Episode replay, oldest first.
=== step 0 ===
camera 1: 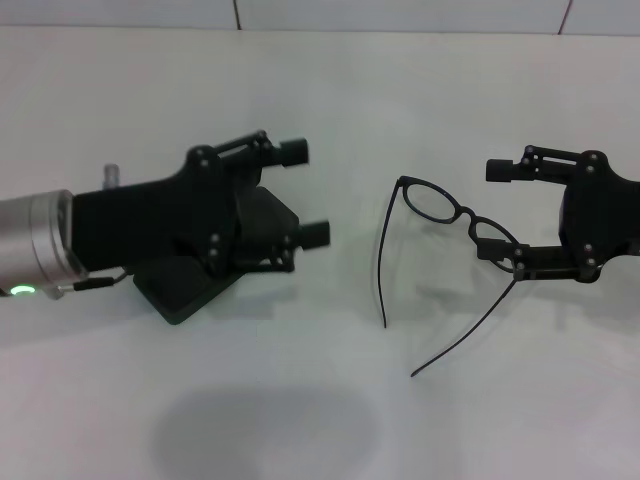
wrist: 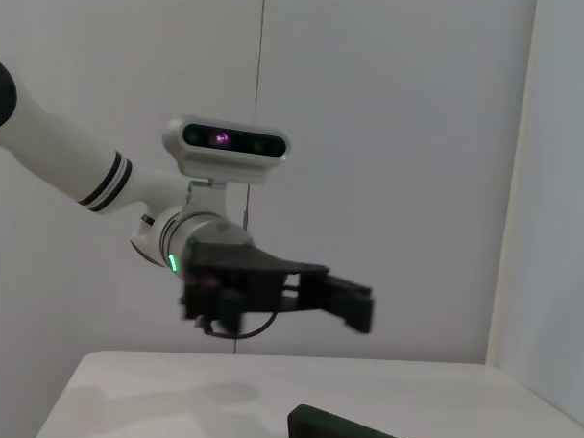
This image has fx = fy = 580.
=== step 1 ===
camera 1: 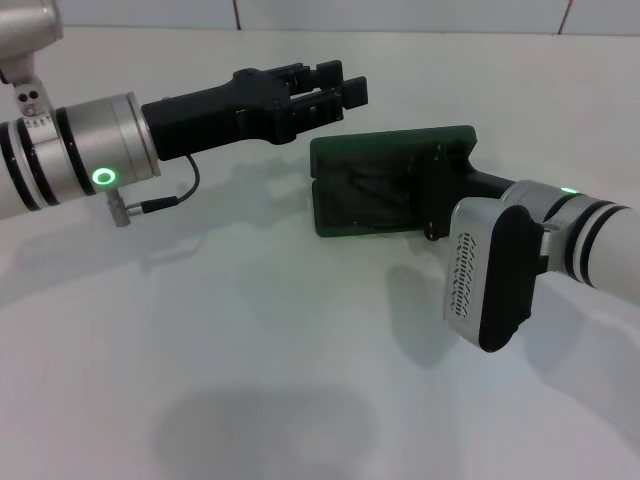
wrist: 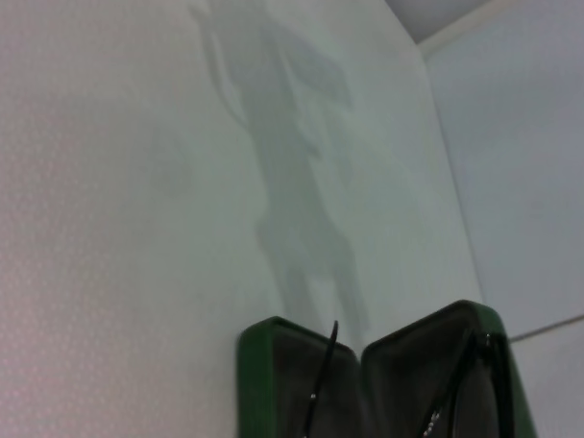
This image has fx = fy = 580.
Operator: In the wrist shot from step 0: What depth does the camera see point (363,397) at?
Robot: Approximately 25 inches.
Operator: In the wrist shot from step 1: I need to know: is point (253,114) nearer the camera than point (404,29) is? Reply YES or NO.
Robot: YES.
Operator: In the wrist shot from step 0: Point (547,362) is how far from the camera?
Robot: Approximately 27 inches.
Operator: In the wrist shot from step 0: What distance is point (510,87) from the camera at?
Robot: Its depth is about 30 inches.
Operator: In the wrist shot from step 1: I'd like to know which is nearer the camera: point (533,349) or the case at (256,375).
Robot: The case at (256,375) is closer to the camera.
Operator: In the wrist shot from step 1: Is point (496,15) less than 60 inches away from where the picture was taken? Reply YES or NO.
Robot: YES.
